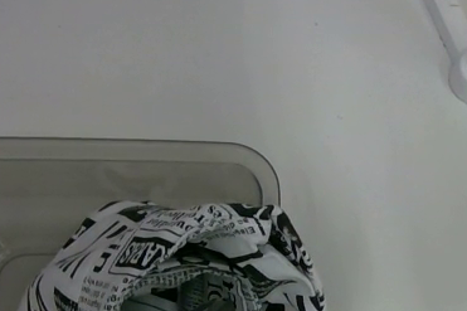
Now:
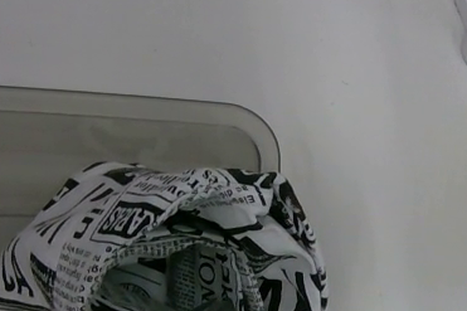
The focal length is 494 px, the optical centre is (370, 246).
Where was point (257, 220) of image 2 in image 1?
[258, 249]
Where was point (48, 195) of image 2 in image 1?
[67, 234]
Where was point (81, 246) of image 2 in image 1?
[100, 278]
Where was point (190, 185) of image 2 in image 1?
[197, 220]
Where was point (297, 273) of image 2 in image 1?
[298, 296]
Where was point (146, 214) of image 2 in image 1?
[158, 247]
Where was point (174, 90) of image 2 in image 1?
[181, 131]
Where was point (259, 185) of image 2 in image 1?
[259, 217]
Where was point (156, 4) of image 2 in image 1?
[163, 54]
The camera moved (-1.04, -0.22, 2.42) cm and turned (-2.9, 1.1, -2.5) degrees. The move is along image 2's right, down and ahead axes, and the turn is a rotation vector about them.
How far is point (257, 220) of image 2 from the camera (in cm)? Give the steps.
In image 1: (258, 249)
Lens distortion: small
Without the rotation = (258, 249) rotated by (2.9, -1.1, 2.5) degrees = (248, 219)
Parallax in x = 248 − 257 = -9 px, too small to triangulate
Depth ≈ 25.0 cm
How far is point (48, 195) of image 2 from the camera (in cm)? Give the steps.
In image 1: (67, 234)
Lens distortion: small
Without the rotation = (67, 234) rotated by (2.9, -1.1, 2.5) degrees = (54, 195)
Parallax in x = 54 − 48 = 6 px, too small to triangulate
Depth ≈ 40.3 cm
